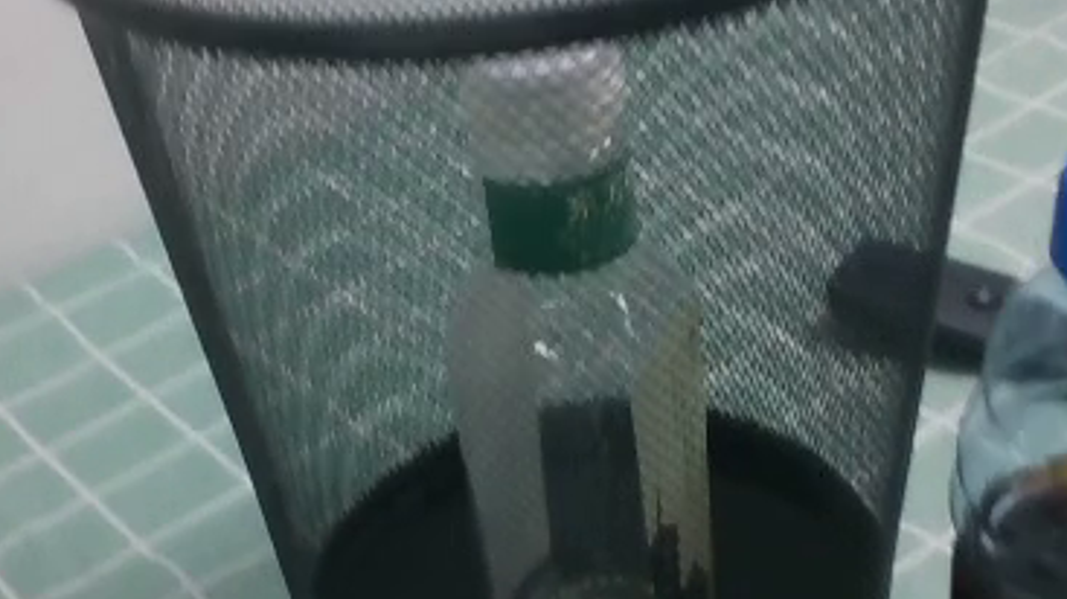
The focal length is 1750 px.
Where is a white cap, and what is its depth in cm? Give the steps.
Location: (545, 111)
Endpoints: (470, 128), (622, 105)
Size in the image = √((622 - 470)² + (128 - 105)²) = 154 px
Actual size ≈ 3.0 cm
Distance from the camera = focal length · actual size / size in the image = 1750 · 3.0 / 154 = 34.1 cm
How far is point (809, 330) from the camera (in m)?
0.398
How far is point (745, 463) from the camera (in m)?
0.419
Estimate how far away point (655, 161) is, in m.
0.352
